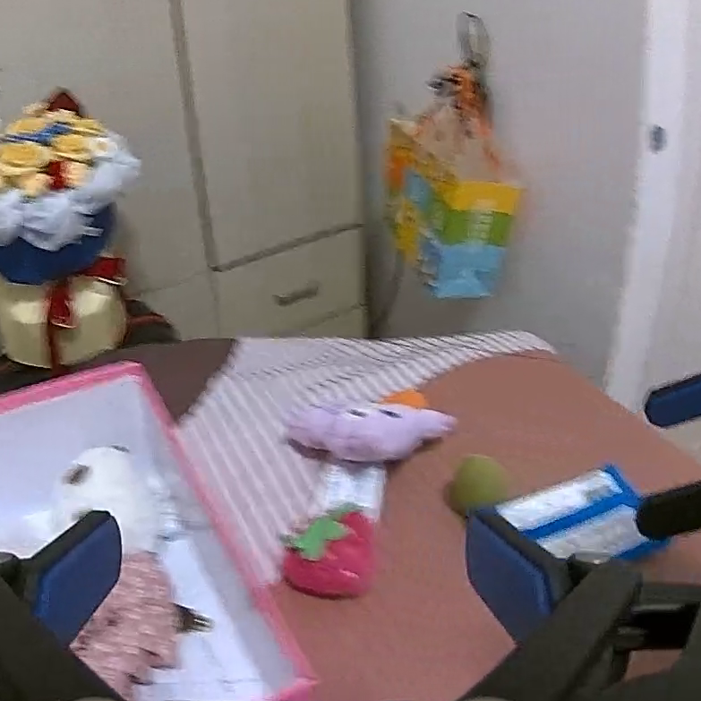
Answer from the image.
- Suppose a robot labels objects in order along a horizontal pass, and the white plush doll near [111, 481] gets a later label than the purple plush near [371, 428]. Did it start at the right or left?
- Right
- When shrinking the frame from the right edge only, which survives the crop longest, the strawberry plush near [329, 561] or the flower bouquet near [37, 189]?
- The flower bouquet
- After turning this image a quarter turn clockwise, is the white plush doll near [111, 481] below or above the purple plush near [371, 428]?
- Above
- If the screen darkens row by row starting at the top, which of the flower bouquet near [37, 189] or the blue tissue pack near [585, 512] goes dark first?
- The flower bouquet
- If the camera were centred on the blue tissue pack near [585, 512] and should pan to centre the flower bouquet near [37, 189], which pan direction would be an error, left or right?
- Right
